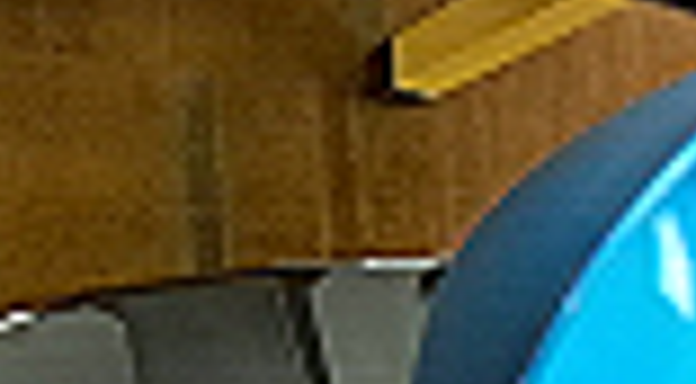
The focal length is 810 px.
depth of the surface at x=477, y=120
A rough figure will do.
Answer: Approx. 134 centimeters.
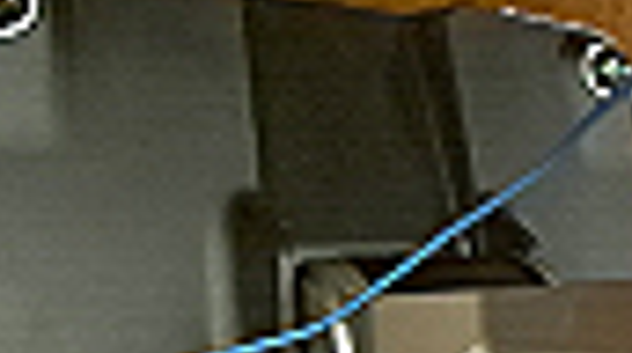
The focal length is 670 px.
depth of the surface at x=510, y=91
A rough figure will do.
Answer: Approx. 61 centimeters.
